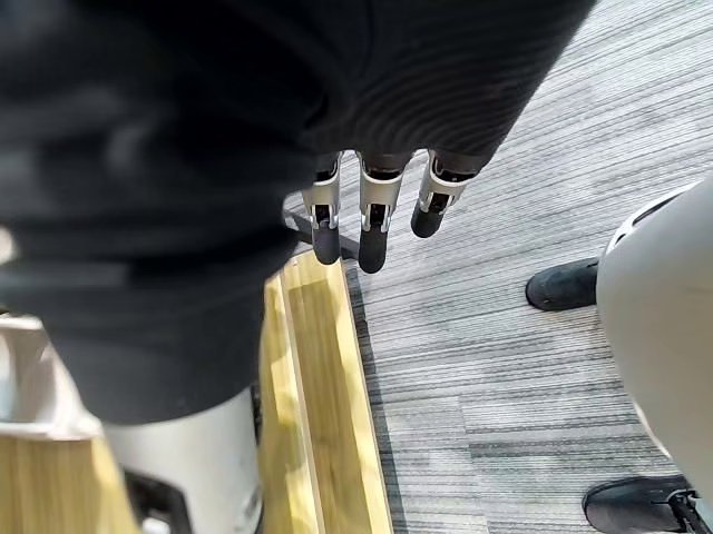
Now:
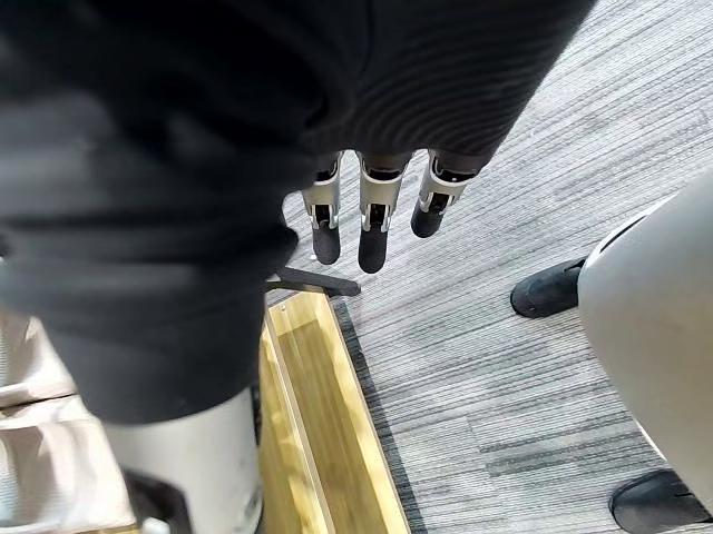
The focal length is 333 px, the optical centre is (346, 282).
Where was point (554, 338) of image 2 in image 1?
[561, 334]
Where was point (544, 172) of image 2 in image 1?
[586, 162]
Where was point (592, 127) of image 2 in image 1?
[646, 121]
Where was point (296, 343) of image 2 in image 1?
[304, 300]
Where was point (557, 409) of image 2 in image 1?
[550, 403]
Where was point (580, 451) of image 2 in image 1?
[565, 446]
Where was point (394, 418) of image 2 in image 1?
[387, 388]
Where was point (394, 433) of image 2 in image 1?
[385, 402]
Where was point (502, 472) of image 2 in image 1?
[484, 454]
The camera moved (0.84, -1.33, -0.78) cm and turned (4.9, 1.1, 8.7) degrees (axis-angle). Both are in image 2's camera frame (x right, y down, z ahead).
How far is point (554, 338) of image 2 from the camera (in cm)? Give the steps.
In image 1: (561, 334)
Lens distortion: small
Corrected for the turn = (561, 334) rotated by (-4.9, -1.1, -8.7) degrees = (562, 330)
Disparity in x = 562 - 554 = 8 px, too small to triangulate
Estimated depth ≈ 49.0 cm
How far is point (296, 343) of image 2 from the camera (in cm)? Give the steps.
In image 1: (304, 300)
Lens distortion: small
Corrected for the turn = (304, 300) rotated by (-4.9, -1.1, -8.7) degrees = (303, 335)
Disparity in y = 335 - 343 = -8 px, too small to triangulate
Estimated depth ≈ 55.5 cm
